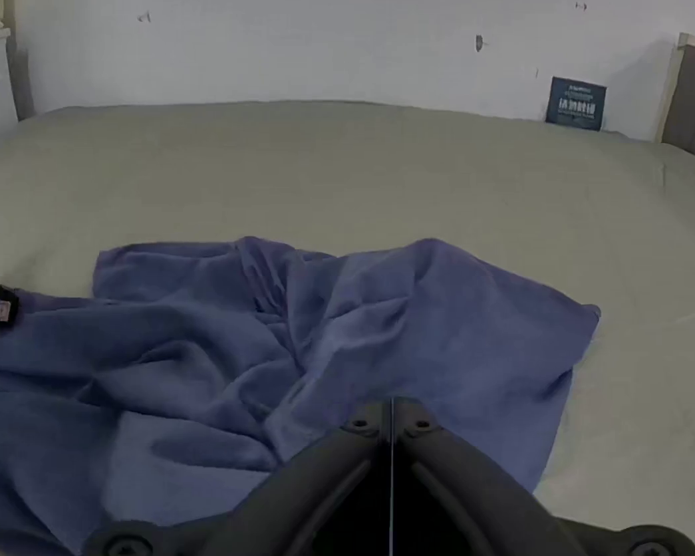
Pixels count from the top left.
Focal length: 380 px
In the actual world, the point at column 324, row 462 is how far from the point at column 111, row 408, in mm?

about 210 millimetres

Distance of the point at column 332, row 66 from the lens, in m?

about 0.901 metres

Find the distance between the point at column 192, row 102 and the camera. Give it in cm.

about 101.0 centimetres

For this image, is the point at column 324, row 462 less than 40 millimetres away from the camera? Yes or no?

no

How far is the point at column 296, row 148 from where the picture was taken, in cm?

about 58.8 centimetres

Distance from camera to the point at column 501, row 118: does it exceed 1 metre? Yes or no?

no

